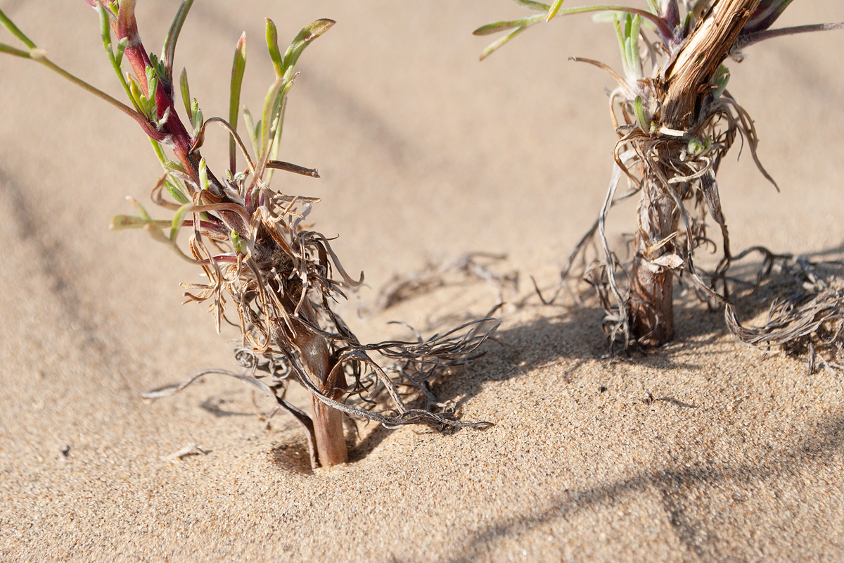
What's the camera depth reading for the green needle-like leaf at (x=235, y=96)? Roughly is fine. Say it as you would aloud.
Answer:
one hundred eighty-nine millimetres
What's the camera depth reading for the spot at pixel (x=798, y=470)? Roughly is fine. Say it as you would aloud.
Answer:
one hundred eighty-five millimetres
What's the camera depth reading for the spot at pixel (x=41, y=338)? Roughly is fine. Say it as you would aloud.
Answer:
two hundred seventy-six millimetres
